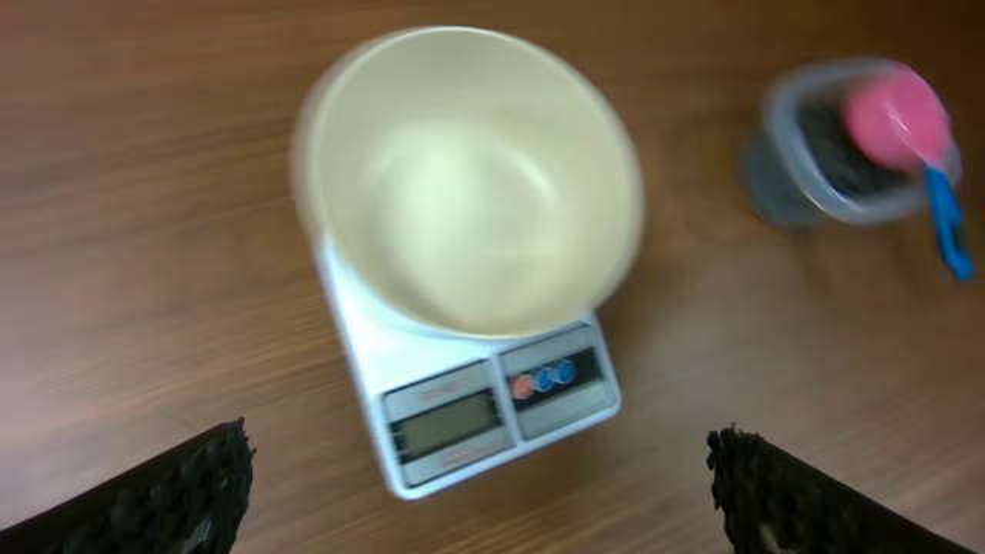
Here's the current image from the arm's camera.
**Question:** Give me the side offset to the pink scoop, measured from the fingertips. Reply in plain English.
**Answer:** 301 mm right, more or less.

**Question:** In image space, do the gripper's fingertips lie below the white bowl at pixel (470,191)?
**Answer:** Yes.

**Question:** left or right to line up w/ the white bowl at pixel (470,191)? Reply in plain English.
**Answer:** Left, I think.

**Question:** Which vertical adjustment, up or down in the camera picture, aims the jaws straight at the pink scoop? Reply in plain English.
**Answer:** Up, as the camera sees it.

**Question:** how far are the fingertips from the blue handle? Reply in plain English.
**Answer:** Close to 426 mm.

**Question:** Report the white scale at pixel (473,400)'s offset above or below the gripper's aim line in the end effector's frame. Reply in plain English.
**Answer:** The gripper should go 120 mm down.

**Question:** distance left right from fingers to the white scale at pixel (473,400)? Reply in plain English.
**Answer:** Something like 12 mm left.

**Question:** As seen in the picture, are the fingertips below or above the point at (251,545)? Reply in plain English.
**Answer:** In the picture, the fingertips are above the point at (251,545).

